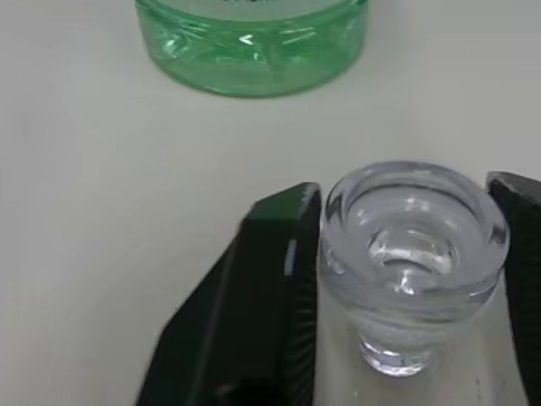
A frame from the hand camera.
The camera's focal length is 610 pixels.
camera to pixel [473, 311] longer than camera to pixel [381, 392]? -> no
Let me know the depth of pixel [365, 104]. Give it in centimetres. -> 16cm
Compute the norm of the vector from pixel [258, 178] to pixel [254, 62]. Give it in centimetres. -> 3cm
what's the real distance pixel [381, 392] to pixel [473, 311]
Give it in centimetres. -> 3cm
